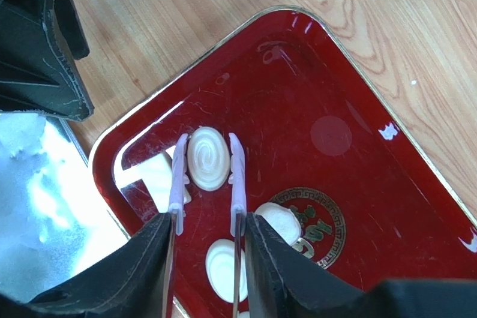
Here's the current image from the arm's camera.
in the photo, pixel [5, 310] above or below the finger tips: Below
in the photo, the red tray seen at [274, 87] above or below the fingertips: Above
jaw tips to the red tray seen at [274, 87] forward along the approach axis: 12 cm
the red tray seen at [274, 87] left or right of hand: Right
